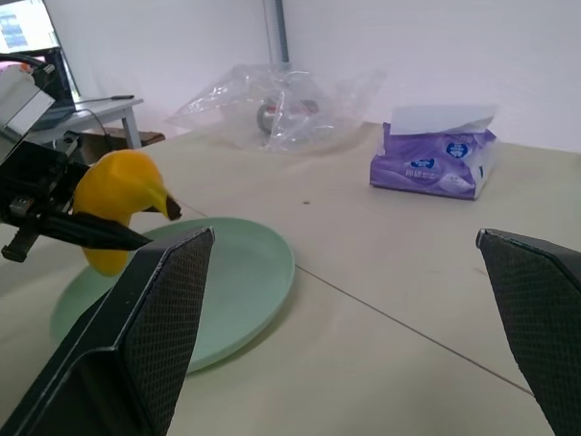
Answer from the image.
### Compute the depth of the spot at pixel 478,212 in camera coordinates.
That's 394mm.

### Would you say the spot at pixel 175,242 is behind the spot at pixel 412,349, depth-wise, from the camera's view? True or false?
false

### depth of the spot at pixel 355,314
About 284mm.

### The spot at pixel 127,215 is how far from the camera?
I'd say 254mm.

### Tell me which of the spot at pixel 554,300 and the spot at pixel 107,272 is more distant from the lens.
My answer is the spot at pixel 107,272.

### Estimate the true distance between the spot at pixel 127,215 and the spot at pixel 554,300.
Estimated: 243mm.

